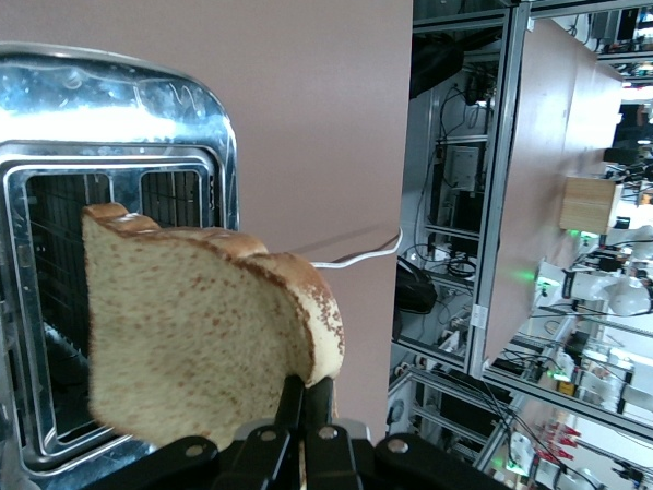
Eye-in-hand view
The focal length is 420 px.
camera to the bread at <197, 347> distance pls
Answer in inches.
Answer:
6.9 inches
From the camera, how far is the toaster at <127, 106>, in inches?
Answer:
8.3 inches
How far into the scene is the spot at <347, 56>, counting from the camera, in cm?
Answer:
60.7 centimeters
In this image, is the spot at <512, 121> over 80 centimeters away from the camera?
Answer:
yes
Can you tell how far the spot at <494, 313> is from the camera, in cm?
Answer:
151.2 centimeters
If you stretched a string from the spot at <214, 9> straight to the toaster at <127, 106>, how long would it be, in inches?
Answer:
11.2 inches
